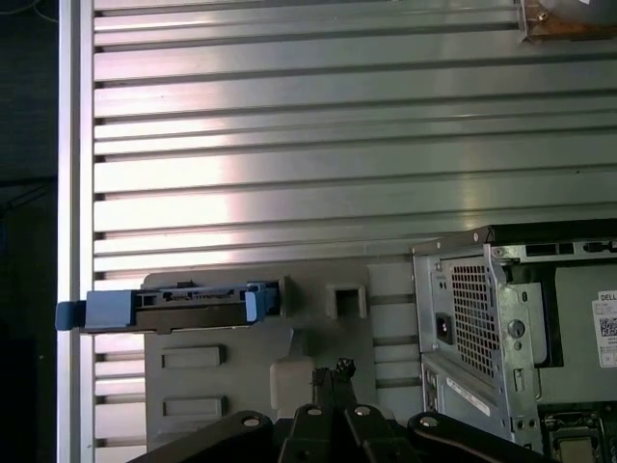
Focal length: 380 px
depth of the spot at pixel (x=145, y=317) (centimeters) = 21.9
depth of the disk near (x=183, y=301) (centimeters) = 22.0
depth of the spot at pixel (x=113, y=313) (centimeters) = 21.5
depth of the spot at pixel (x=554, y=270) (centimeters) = 20.8
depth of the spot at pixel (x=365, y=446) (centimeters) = 9.1
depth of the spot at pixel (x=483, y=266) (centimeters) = 25.1
